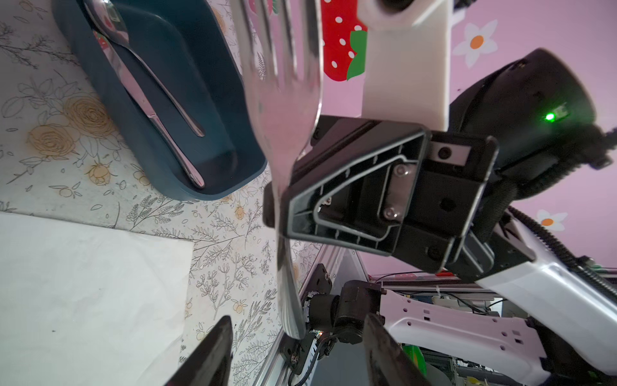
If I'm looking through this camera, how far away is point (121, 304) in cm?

20.8

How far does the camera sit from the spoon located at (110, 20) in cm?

22.6

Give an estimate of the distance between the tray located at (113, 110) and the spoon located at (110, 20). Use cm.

9.7

